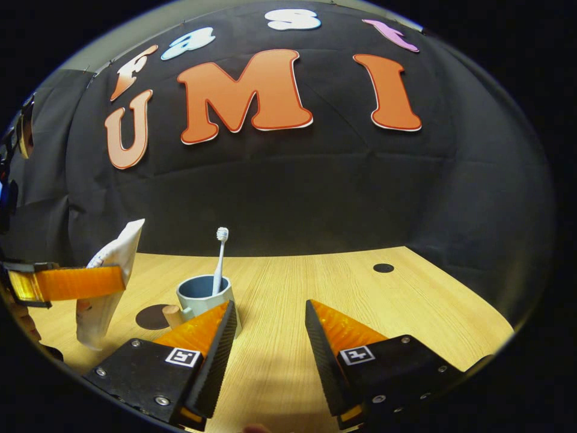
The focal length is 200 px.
Prompt: Find the distance between pixel (251, 218) and the camera.
1. 220.0 cm
2. 107.4 cm
3. 450.8 cm
4. 52.4 cm
Response: 4. 52.4 cm

Prompt: Find the distance between pixel (194, 243) and the camera.
1. 90.6 cm
2. 56.9 cm
3. 35.7 cm
Response: 2. 56.9 cm

Prompt: Find the distance between pixel (130, 164) and the camera.
1. 332.9 cm
2. 90.7 cm
3. 173.8 cm
4. 47.3 cm
Response: 4. 47.3 cm

Prompt: Find the distance between pixel (361, 164) and the camera.
1. 66.9 cm
2. 44.8 cm
Response: 2. 44.8 cm

Prompt: Find the distance between pixel (306, 178) and the camera.
1. 30.0 cm
2. 47.2 cm
Response: 2. 47.2 cm

